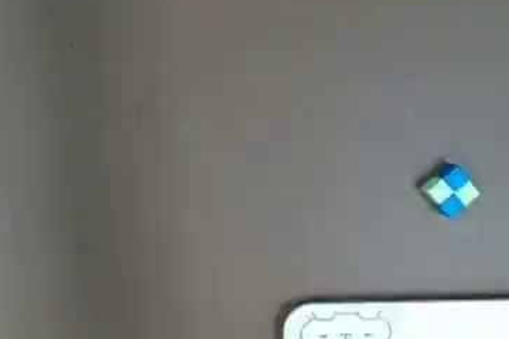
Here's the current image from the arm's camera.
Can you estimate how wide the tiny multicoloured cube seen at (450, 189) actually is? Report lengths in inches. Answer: It's about 1.9 in across.
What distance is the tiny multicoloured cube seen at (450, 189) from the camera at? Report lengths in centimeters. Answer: It's roughly 56.3 cm from the lens.
